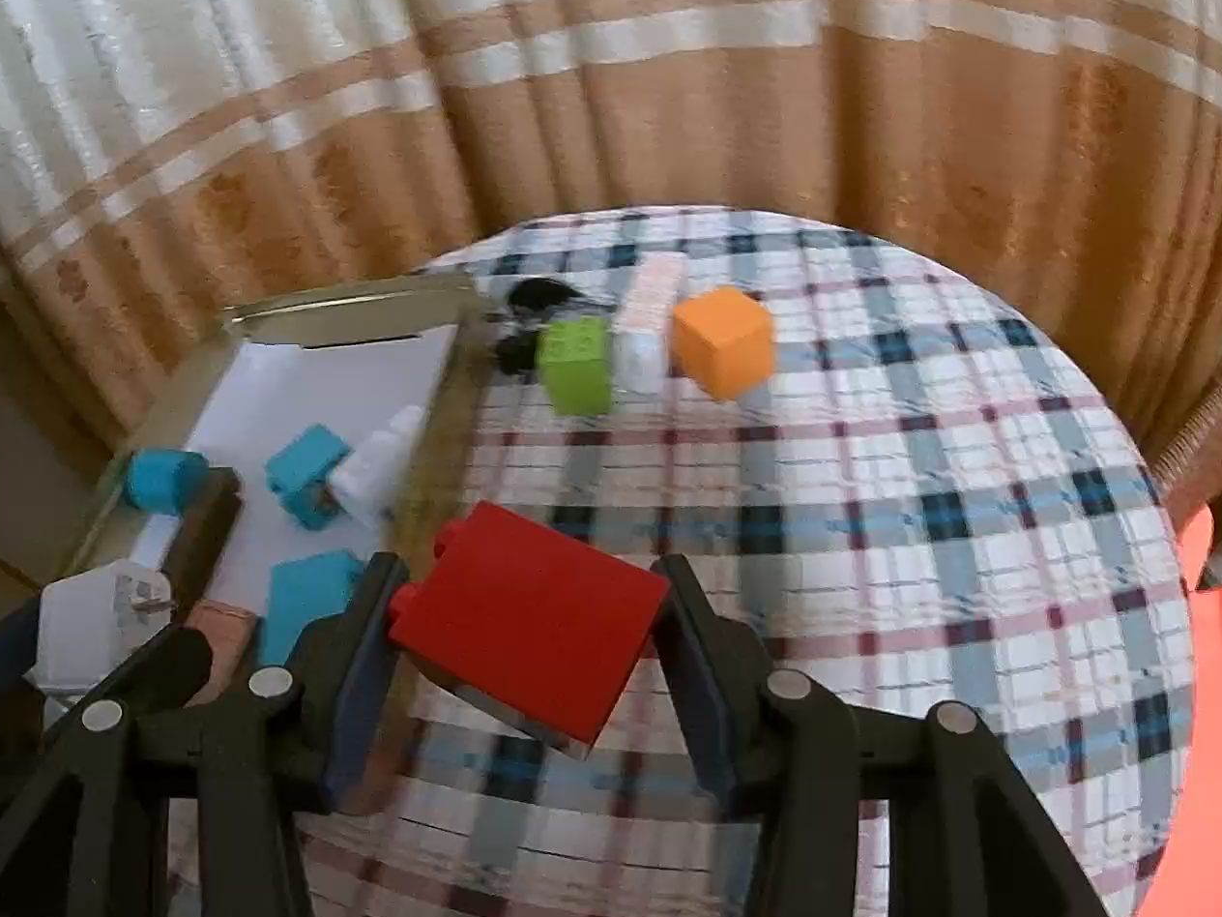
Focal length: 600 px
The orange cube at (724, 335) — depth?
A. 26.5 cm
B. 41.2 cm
A
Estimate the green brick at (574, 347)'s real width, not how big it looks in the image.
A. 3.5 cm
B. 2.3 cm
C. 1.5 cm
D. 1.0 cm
A
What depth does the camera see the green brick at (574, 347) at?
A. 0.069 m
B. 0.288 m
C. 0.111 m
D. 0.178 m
B
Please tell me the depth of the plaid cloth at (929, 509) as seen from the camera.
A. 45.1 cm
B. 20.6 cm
B
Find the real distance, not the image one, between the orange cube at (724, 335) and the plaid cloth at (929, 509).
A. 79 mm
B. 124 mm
B
